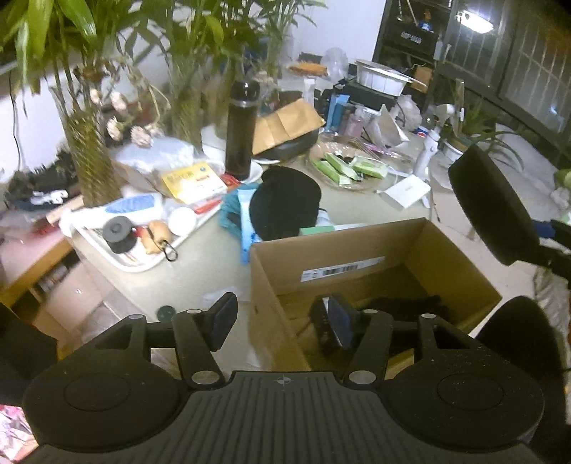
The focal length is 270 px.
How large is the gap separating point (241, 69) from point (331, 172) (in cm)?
40.3

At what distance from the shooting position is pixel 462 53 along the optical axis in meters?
1.408

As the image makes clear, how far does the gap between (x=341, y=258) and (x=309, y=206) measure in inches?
5.37

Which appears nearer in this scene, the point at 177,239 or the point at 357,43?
the point at 177,239

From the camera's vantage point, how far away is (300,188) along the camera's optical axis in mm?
420

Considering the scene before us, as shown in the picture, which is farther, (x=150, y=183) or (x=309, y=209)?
(x=150, y=183)

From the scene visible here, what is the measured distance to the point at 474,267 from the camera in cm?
27.4

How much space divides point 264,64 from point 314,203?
2.310 ft

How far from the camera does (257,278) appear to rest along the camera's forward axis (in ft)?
0.802

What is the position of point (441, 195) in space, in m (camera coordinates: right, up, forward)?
(0.893, 0.236, 1.288)

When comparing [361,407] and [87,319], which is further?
[87,319]

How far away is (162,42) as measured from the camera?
40.5cm

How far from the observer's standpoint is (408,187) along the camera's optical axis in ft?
2.228

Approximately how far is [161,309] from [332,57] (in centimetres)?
122.4

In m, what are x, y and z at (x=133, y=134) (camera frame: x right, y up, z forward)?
(-0.159, 0.109, 0.234)

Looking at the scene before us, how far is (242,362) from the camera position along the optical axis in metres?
0.329

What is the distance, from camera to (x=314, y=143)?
30.15 inches

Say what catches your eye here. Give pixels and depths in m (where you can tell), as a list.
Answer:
- tall black bottle (241, 129): 0.538 m
- cardboard box (460, 257): 0.293 m
- dark wrapped packet (323, 329)
